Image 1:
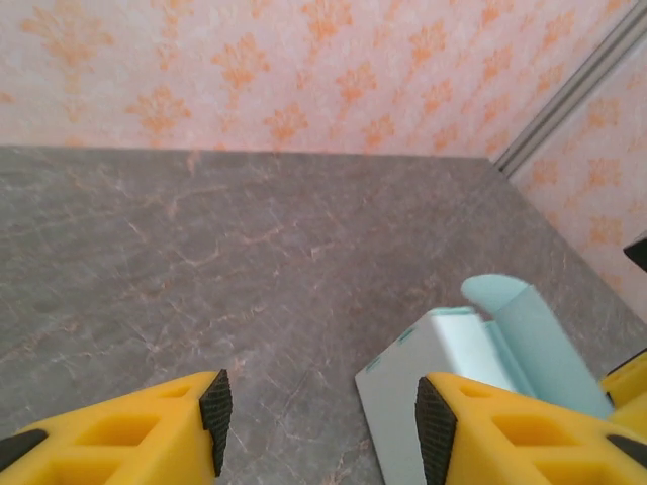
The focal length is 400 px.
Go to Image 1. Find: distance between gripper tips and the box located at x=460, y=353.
About 164 millimeters.

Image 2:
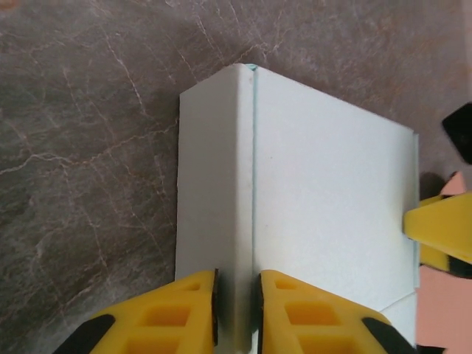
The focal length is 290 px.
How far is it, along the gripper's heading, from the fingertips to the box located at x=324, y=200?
About 34 millimeters.

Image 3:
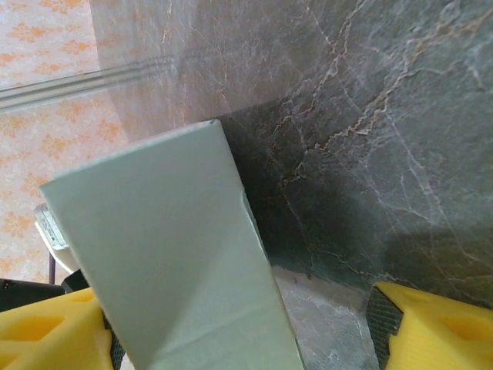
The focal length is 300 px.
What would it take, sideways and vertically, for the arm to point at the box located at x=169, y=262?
21 millimeters left, then 20 millimeters up.

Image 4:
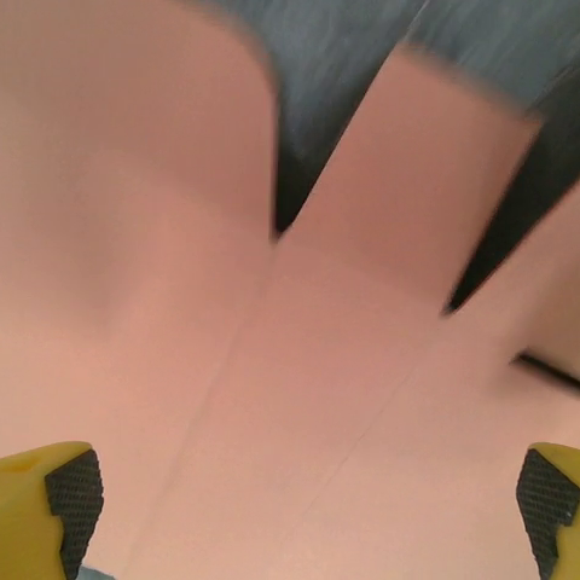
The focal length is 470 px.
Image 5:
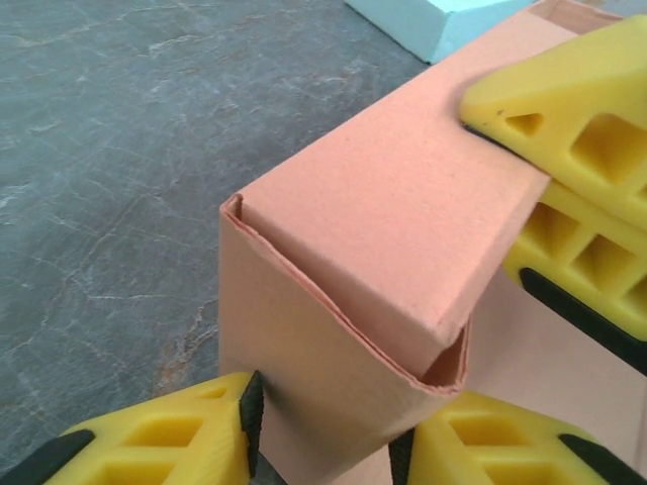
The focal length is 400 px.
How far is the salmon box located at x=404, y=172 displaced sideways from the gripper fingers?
14 millimeters right.

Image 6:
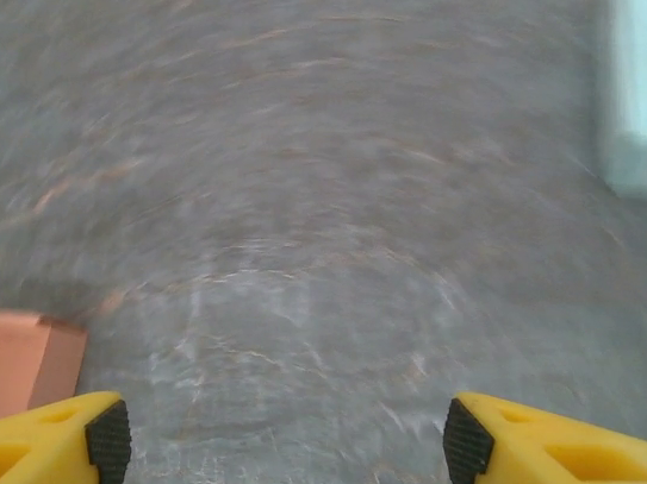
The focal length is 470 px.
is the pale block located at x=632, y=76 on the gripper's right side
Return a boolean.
True

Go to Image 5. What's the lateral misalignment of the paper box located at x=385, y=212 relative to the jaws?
10 millimeters right.

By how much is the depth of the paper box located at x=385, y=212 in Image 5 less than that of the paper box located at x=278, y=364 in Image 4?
69 millimeters.

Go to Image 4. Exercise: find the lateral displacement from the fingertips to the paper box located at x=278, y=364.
8 millimeters left.

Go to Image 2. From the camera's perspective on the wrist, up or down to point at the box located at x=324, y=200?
Up.

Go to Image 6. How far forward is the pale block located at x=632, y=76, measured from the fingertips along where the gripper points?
About 165 millimeters.

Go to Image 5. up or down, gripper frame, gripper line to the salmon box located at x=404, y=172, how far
52 millimeters up.

